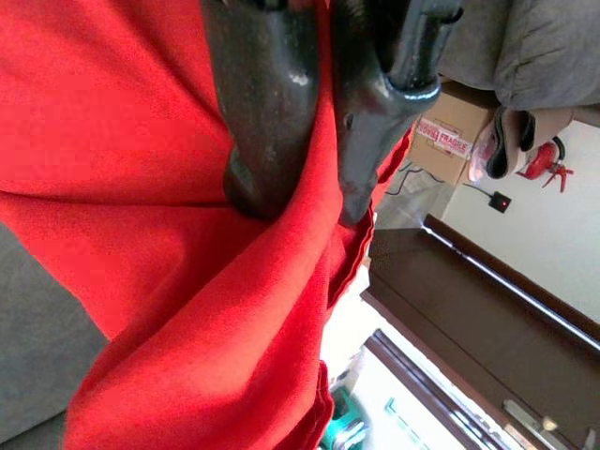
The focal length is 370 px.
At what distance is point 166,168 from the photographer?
0.336 ft

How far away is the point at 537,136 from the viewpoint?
870mm

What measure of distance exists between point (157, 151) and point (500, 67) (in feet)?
2.574

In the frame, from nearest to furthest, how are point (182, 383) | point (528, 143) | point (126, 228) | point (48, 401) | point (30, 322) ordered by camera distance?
point (182, 383) < point (126, 228) < point (30, 322) < point (48, 401) < point (528, 143)

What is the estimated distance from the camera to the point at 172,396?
0.205 feet

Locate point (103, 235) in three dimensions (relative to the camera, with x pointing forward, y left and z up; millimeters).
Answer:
(104, 56, -3)

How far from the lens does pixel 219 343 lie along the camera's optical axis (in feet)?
0.191

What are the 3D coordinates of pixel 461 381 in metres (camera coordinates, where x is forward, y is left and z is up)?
(0.977, -0.427, -0.417)

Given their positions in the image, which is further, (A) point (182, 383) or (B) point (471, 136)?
(B) point (471, 136)

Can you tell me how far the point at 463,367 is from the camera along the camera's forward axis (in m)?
0.999

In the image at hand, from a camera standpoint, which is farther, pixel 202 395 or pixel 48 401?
pixel 48 401

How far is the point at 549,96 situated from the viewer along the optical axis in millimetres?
730

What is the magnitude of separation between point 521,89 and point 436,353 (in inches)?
27.18

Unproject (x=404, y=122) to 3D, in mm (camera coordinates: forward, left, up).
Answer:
(61, -17, 17)

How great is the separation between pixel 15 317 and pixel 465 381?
992 mm

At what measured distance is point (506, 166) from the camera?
886 mm

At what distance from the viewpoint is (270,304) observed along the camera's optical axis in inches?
2.42

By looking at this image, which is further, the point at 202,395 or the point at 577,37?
the point at 577,37

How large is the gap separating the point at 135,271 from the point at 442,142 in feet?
3.252

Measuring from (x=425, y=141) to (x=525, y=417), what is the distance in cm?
76.4

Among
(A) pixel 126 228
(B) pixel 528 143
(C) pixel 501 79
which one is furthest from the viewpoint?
(B) pixel 528 143

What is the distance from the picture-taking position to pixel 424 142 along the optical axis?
3.275 ft

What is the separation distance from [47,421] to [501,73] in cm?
97.9
